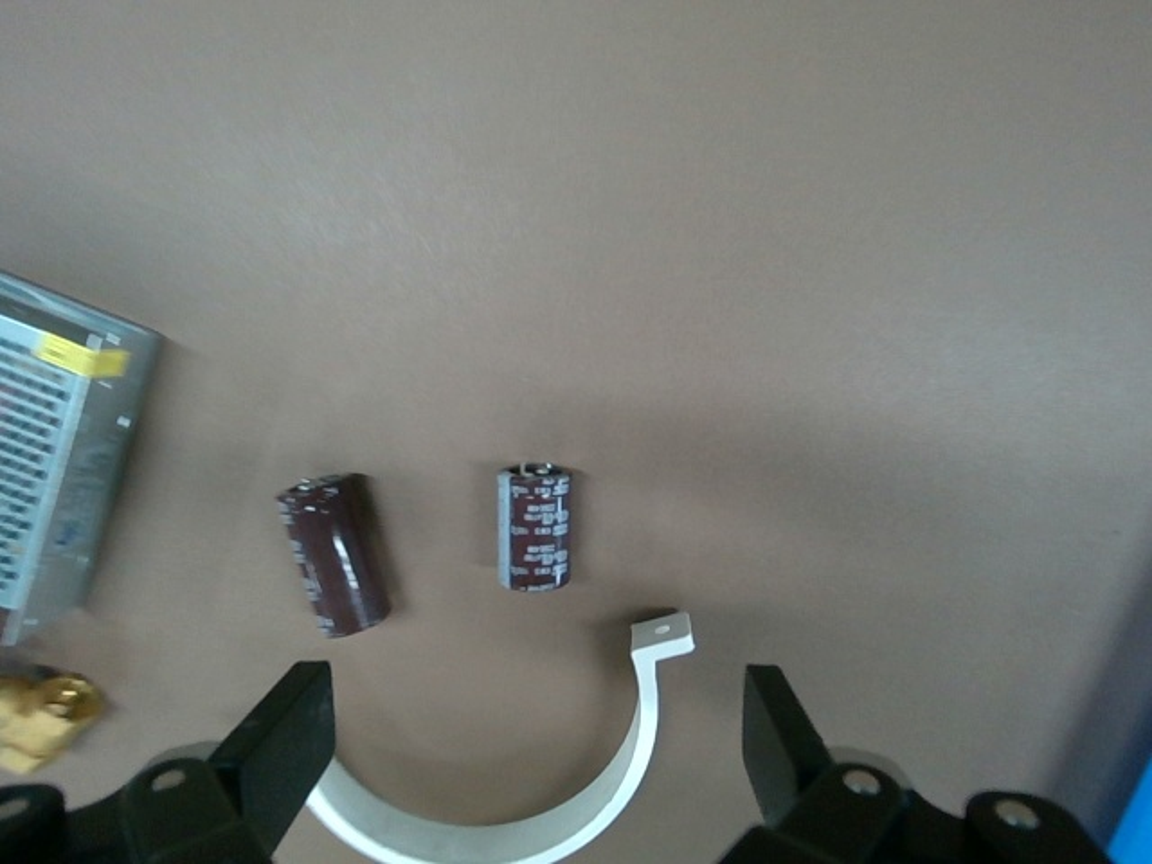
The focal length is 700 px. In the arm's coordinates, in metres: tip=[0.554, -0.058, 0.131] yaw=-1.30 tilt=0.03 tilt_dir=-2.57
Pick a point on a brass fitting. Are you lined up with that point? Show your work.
Brass fitting: at (36, 711)
Spot straight below the gripper: (553, 560)
Error right in the image ≈ -0.219 m
Error up in the image ≈ -0.064 m
Image right, in the arm's axes = (cos(yaw), sin(yaw)) = (cos(-1.30), sin(-1.30)) = (0.267, -0.964)
Image up, in the arm's axes = (-sin(yaw), cos(yaw)) = (0.964, 0.267)
Move = error right × image right + error up × image up = -0.219 × (0.267, -0.964) + (-0.064) × (0.964, 0.267) = (-0.120, 0.194) m
Target = tip + move = (0.554, -0.058) + (-0.120, 0.194) = (0.434, 0.136) m
Length of the move = √((-0.120)² + 0.194²) = 0.228 m
Lined up (within 0.02 m)? 0.228 ≥ 0.02, so no
